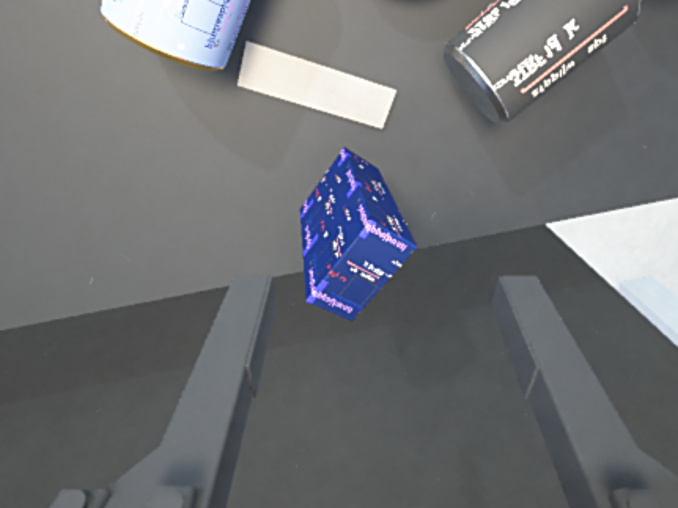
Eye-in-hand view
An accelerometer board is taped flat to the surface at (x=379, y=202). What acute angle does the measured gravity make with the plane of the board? Around 0°
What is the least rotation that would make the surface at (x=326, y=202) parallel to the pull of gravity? Around 0°
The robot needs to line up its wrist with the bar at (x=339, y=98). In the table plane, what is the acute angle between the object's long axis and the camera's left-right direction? Around 18°
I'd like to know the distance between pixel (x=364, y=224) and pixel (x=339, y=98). Around 12.9 centimetres
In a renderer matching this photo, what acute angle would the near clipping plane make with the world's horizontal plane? Around 35°
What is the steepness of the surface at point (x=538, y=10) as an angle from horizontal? Around 42°
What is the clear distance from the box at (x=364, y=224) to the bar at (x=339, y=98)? Around 2.5 centimetres
